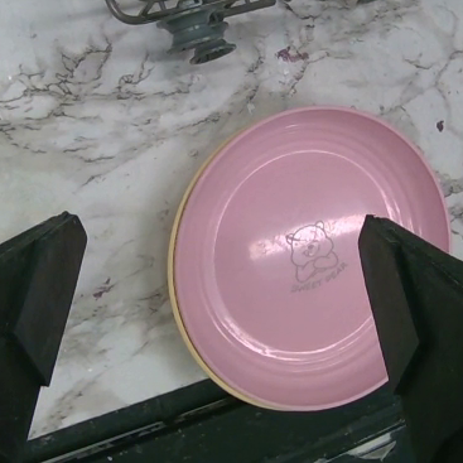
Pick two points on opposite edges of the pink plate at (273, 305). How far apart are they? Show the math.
True span ≈ 19.8 cm
Edge pixels: (235, 393), (368, 115)
Apparent span = √((368 − 235)² + (393 − 115)²) = 308 px
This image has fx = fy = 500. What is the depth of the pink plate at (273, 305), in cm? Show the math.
Depth = focal length × true span / apparent span = 500 × 19.8 / 308 = 32.1 cm
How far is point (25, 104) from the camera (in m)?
0.289
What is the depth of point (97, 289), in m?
0.303
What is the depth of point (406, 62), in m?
0.397
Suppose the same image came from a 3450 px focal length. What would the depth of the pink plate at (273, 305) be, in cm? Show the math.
Depth = focal length × true span / apparent span = 3450 × 19.8 / 308 = 221.8 cm
